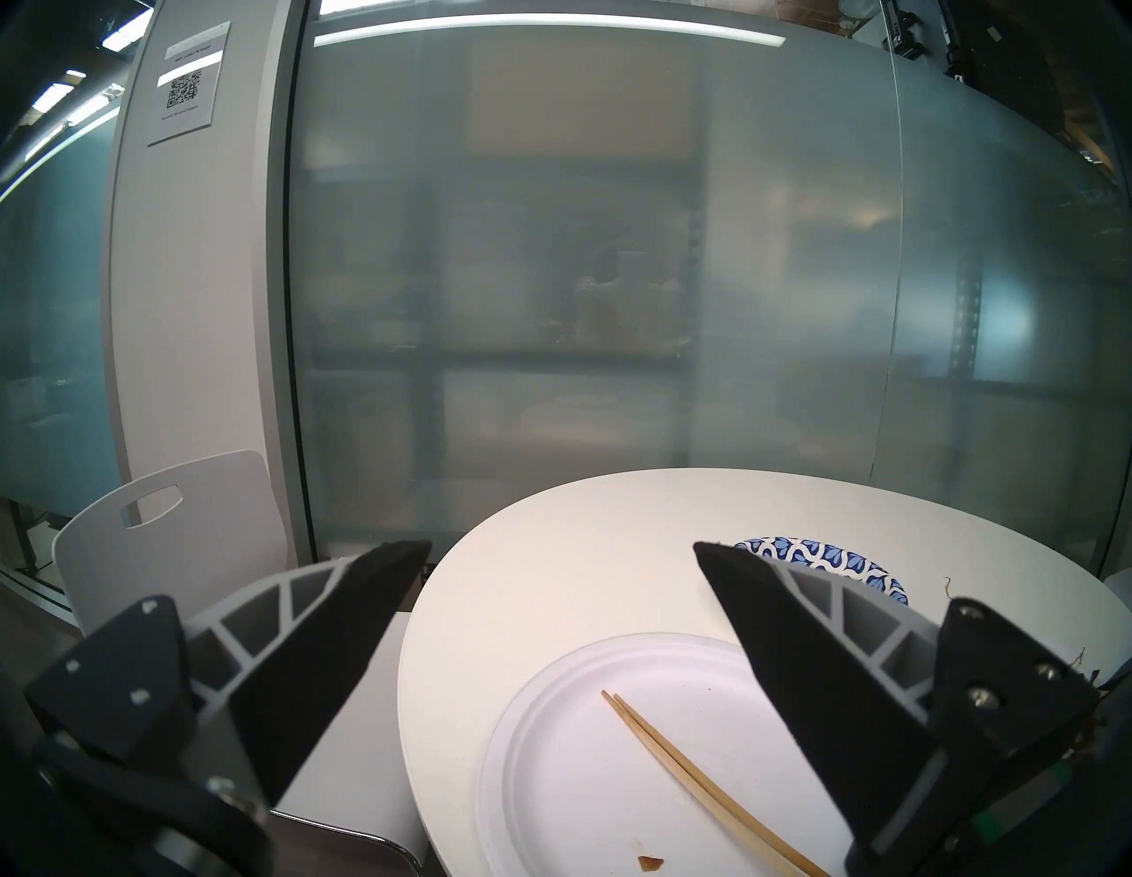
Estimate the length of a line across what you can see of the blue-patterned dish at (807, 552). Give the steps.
Real span ≈ 15.5 cm
Edges: (759, 538), (901, 585)
Span in the image = √((901 − 759)² + (585 − 538)²) = 150 px
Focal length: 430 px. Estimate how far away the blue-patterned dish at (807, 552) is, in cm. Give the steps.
Distance from the camera = focal length × real span ÷ span in the image = 430 × 15.5 ÷ 150 = 44.4 cm
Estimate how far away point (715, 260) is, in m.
0.869
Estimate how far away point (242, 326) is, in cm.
83.2
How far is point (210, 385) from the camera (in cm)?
86.3
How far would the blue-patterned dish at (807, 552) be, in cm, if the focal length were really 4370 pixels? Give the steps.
Distance from the camera = focal length × real span ÷ span in the image = 4370 × 15.5 ÷ 150 = 451.6 cm
